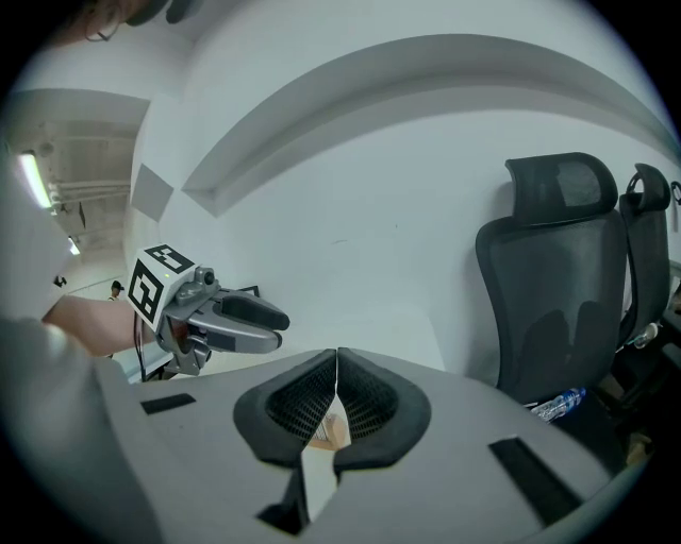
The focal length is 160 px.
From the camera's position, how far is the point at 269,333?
15.5 centimetres

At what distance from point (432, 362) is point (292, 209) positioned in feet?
1.878

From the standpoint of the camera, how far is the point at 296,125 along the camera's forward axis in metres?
0.421

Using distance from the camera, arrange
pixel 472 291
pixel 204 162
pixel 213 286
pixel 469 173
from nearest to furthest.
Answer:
pixel 213 286
pixel 469 173
pixel 472 291
pixel 204 162

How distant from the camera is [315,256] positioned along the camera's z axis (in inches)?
20.38

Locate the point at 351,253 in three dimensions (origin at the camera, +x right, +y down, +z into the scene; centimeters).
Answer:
(3.7, -4.9, 47.4)

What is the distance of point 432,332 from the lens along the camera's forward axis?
1.207 feet

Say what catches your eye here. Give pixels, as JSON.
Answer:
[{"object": "black mesh chair", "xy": [552, 277]}]

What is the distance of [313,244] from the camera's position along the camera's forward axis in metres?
0.510

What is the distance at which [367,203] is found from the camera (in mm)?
424

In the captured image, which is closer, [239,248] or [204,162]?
[204,162]

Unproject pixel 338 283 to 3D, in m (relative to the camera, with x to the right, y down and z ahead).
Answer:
(-0.002, 0.043, 0.511)

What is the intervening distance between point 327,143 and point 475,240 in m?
0.504

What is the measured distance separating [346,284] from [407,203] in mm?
295

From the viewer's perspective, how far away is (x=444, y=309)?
416mm

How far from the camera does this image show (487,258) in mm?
289

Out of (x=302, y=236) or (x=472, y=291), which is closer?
(x=472, y=291)

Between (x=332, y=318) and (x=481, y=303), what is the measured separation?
1.569 feet
